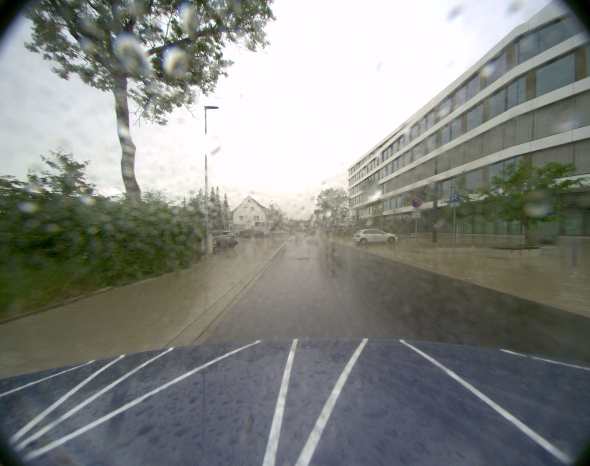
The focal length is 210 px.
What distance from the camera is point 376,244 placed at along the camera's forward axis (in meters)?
20.0

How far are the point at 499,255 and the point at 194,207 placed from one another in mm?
69475

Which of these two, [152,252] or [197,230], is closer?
[152,252]

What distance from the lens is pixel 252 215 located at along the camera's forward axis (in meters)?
62.1

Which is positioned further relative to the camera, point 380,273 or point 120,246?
point 380,273

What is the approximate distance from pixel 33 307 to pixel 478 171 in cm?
3960

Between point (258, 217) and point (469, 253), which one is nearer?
point (469, 253)

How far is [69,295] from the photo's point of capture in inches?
186

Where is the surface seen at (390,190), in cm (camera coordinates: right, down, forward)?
(2352, -1126, 5181)

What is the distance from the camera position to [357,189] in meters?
77.8

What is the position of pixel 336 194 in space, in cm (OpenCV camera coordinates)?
(1175, -1203, 6070)

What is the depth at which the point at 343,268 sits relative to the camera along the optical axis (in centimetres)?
890

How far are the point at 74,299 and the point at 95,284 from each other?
52cm

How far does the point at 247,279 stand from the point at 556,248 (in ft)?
63.6

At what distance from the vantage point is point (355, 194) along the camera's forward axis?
78.7m

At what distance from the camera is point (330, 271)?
837cm

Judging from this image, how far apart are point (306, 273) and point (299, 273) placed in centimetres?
26

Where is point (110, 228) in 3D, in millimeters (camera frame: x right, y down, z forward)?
(-5098, -182, 5672)

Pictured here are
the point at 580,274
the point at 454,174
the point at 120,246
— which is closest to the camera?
the point at 120,246

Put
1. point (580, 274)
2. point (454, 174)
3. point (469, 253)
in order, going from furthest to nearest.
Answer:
point (454, 174) → point (469, 253) → point (580, 274)

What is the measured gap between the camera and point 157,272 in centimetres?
691

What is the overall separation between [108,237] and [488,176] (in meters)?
36.4

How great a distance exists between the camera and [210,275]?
7758mm
